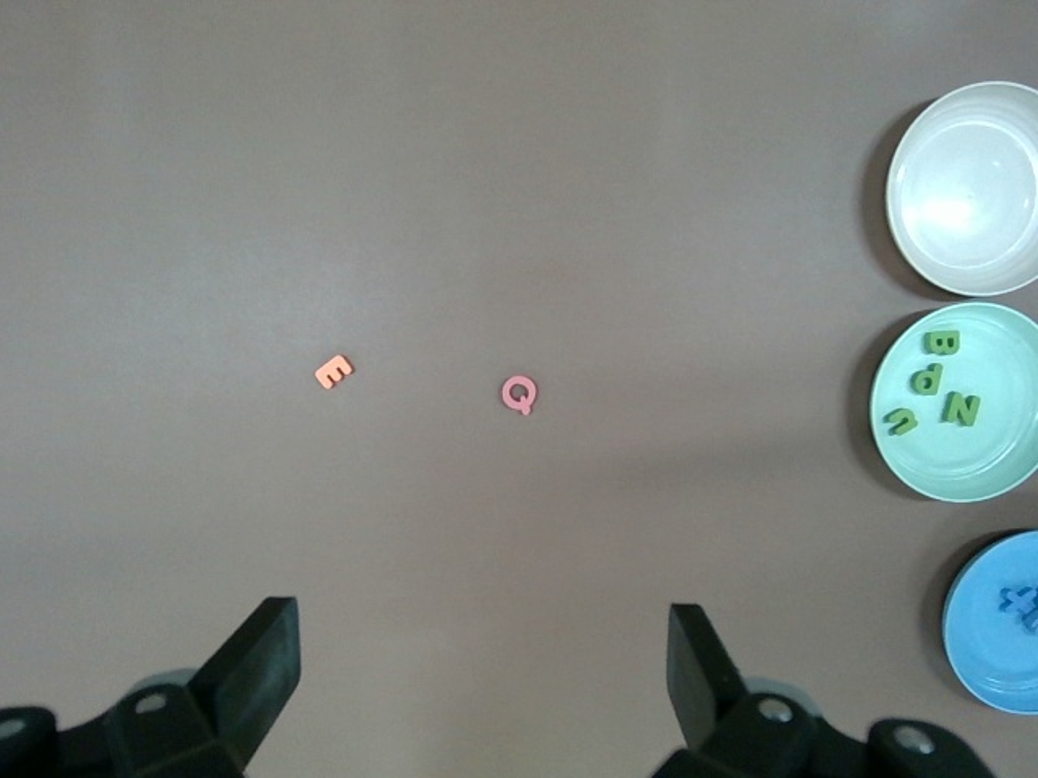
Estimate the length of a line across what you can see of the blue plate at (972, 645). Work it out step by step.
Actual size ≈ 17.2 cm
Edges: (990, 545), (990, 705)
Size in the image = 705 - 545 = 160 px
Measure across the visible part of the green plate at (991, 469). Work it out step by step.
Actual size ≈ 19.7 cm
Edges: (952, 305), (952, 501)
Size in the image = 501 - 305 = 196 px
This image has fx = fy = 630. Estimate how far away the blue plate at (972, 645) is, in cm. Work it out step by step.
Distance = focal length × actual size / size in the image = 630 × 17.2 / 160 = 67.7 cm
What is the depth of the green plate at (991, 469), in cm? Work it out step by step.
Distance = focal length × actual size / size in the image = 630 × 19.7 / 196 = 63.3 cm
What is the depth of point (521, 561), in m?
0.64
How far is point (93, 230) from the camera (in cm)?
58.7
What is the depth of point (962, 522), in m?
0.66
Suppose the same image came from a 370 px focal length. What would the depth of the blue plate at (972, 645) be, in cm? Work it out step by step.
Distance = focal length × actual size / size in the image = 370 × 17.2 / 160 = 39.8 cm
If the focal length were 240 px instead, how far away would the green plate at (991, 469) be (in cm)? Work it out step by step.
Distance = focal length × actual size / size in the image = 240 × 19.7 / 196 = 24.1 cm
